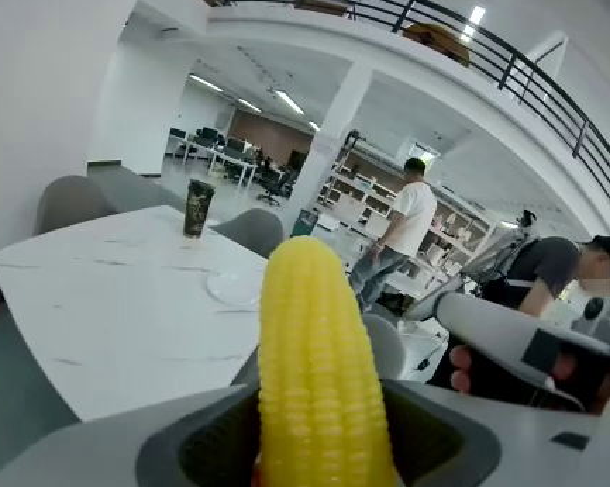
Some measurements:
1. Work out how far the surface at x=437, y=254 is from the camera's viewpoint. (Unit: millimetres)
about 2434 millimetres
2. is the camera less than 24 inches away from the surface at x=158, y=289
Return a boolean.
true
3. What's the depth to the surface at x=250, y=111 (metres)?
about 5.291 metres
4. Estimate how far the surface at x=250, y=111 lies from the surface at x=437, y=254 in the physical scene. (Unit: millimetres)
about 5570 millimetres
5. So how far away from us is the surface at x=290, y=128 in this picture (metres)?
about 5.126 metres
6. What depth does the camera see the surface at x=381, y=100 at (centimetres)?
about 298.7 centimetres
